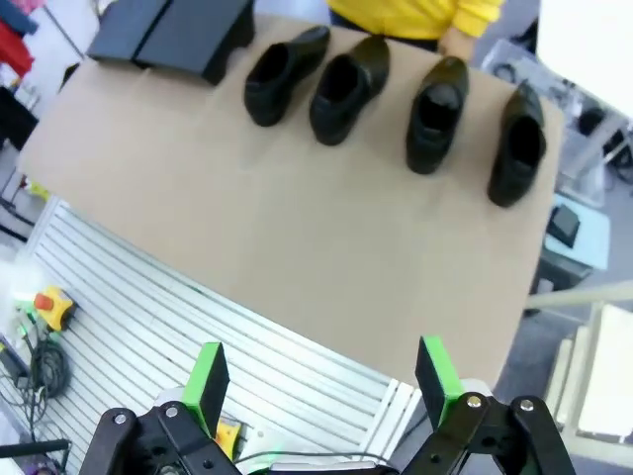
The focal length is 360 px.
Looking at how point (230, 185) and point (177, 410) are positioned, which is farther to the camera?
point (230, 185)

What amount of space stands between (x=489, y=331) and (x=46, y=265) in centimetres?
100.7

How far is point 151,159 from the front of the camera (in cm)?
63.3

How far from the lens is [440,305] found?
49.6cm

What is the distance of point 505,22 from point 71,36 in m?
3.399

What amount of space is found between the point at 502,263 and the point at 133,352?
72.1 centimetres

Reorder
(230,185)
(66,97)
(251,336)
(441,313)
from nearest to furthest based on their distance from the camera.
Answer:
(441,313)
(230,185)
(251,336)
(66,97)

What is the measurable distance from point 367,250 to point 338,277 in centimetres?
5.9

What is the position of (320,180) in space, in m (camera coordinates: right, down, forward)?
(0.007, -0.104, 0.576)

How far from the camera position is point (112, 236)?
2.487 ft

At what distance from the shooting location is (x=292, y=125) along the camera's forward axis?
61.6 centimetres

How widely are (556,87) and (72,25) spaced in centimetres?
362.3

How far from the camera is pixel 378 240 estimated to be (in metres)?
0.535

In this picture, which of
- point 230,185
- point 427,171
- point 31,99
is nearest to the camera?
point 427,171

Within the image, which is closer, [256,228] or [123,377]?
[256,228]

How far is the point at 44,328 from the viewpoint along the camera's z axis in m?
0.681

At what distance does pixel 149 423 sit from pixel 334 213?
1.595 feet

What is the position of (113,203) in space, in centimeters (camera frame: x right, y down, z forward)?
(-39.3, -8.0, 61.7)

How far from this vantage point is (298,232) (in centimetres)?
55.4

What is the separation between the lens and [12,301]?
0.628 meters

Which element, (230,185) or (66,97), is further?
(66,97)

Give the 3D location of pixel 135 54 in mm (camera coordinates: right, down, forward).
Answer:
(-413, -434, 668)

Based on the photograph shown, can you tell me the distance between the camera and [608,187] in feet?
4.591
